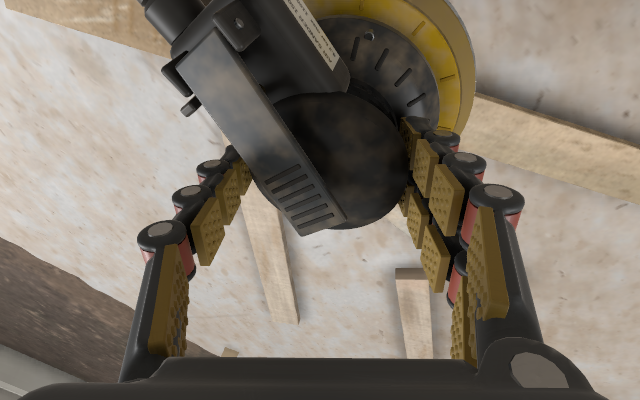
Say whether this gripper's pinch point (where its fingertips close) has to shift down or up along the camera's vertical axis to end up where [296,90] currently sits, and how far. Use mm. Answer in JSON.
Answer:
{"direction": "up", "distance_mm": 32}

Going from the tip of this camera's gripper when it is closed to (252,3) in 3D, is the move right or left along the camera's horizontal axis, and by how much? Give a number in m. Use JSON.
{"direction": "left", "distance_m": 0.027}

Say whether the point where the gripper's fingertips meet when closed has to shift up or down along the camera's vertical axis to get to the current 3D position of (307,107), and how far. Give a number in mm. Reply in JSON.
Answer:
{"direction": "up", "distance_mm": 24}

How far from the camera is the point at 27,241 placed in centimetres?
67.5

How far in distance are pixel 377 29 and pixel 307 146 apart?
0.071 m

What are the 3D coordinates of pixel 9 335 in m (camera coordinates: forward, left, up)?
(1.044, 0.956, -0.417)

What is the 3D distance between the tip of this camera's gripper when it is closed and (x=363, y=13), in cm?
8.3

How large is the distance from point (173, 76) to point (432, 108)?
5.02 inches

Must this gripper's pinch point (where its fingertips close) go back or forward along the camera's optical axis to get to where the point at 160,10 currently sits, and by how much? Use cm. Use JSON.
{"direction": "back", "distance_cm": 3.1}

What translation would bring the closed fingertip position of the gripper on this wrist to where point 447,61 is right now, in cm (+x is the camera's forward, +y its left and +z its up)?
(0.9, -6.4, 5.9)

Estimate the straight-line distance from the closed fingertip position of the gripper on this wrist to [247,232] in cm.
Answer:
38.6

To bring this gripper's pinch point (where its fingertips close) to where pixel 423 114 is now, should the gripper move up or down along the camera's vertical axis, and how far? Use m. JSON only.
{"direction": "up", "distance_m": 0.031}

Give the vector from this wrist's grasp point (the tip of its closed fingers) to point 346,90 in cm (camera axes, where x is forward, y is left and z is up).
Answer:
(-1.5, -1.0, 3.6)

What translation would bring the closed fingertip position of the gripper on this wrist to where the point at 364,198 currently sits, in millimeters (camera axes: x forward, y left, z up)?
(-10, -18, -13)

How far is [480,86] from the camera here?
1.084ft

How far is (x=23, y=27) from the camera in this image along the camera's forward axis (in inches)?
15.19

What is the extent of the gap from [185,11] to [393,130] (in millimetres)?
99

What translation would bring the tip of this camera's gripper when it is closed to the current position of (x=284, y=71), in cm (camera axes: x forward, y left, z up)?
(-3.1, 1.7, 3.8)

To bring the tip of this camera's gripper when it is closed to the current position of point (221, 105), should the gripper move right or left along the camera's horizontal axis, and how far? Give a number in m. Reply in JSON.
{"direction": "left", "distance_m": 0.041}

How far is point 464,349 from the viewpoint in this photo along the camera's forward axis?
8.6 centimetres
